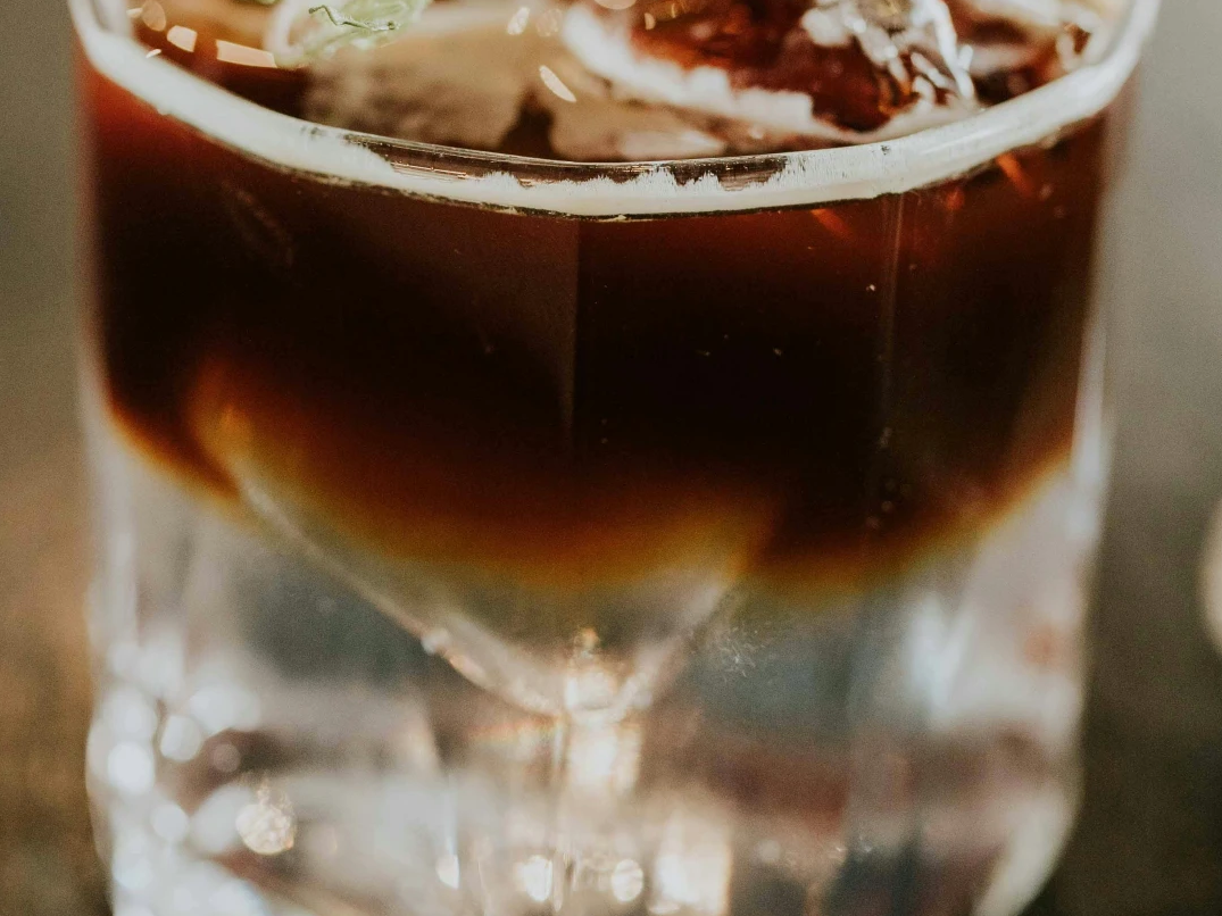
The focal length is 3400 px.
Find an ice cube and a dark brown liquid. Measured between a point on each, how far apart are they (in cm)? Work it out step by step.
Ice cube: pixel (431, 81), depth ≈ 26.9 cm
Dark brown liquid: pixel (593, 358), depth ≈ 25.1 cm
Offset across the image ≈ 2.4 cm
Depth offset = 26.9 − 25.1 = 1.8 cm
Total distance = √(offset across the image² + depth offset²) = √(2.4² + 1.8²) = 3.0 cm
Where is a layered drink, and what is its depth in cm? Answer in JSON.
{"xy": [596, 436], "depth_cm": 25.3}
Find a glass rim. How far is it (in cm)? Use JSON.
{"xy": [690, 174], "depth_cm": 24.5}
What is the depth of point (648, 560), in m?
0.257
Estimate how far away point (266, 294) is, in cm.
26.4
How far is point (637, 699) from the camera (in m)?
0.262
